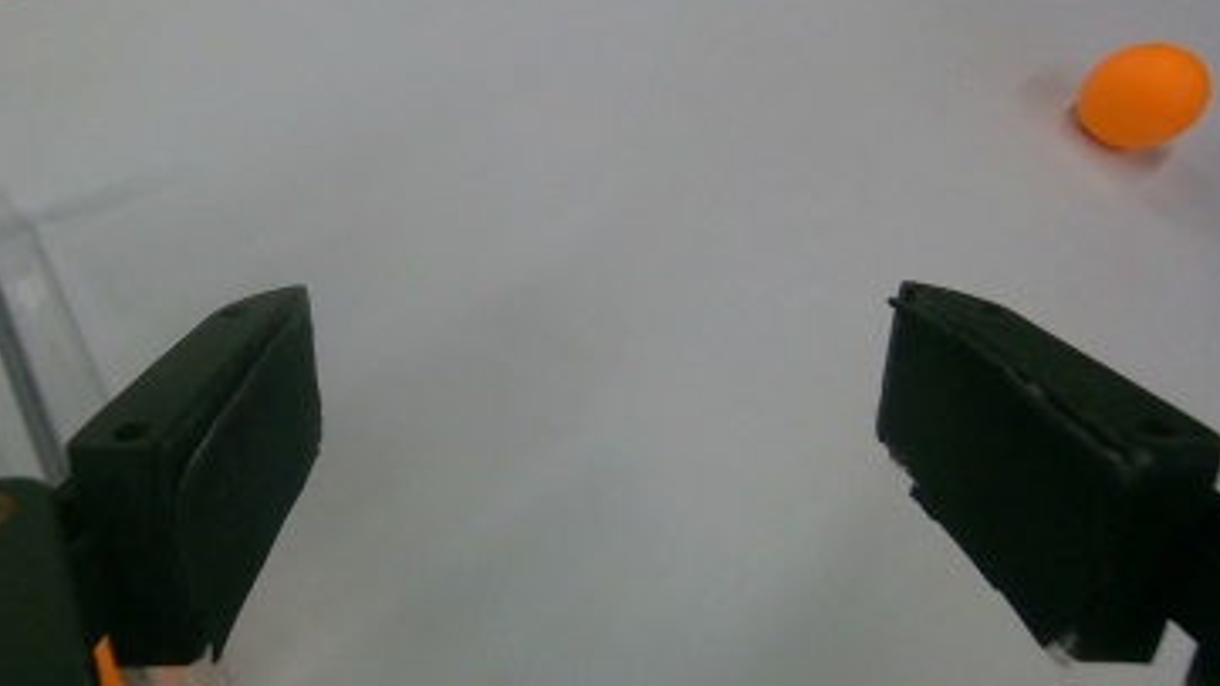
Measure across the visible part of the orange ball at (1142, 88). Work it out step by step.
Real size ≈ 3.8 cm
Endpoints: (1142, 45), (1142, 147)
Apparent size = 147 - 45 = 102 px
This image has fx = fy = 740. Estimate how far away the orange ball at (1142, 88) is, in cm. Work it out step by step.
Depth = focal length · real size / apparent size = 740 · 3.8 / 102 = 27.6 cm
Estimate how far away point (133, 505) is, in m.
0.06
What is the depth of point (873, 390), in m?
0.22
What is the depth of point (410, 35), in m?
0.28
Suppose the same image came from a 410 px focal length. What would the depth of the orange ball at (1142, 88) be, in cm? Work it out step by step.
Depth = focal length · real size / apparent size = 410 · 3.8 / 102 = 15.3 cm
